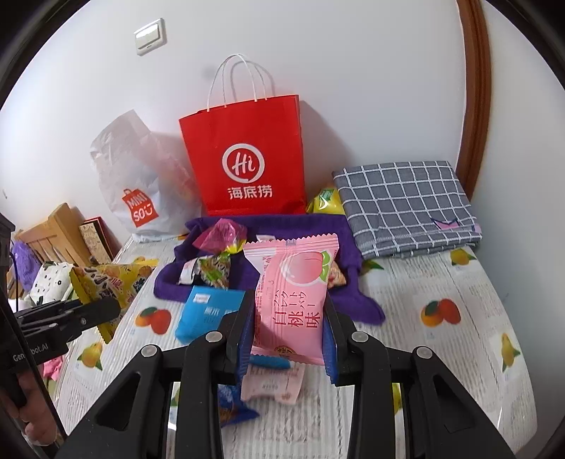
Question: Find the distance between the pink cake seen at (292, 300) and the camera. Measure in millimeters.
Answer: 95 millimeters

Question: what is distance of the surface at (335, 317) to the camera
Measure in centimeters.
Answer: 8.9 centimeters

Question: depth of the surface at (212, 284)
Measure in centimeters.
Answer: 34.1 centimeters

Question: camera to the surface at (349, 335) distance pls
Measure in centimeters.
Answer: 7.9 centimeters

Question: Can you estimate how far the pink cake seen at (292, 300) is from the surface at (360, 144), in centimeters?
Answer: 48.2 centimeters

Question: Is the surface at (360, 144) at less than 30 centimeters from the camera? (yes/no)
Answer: No

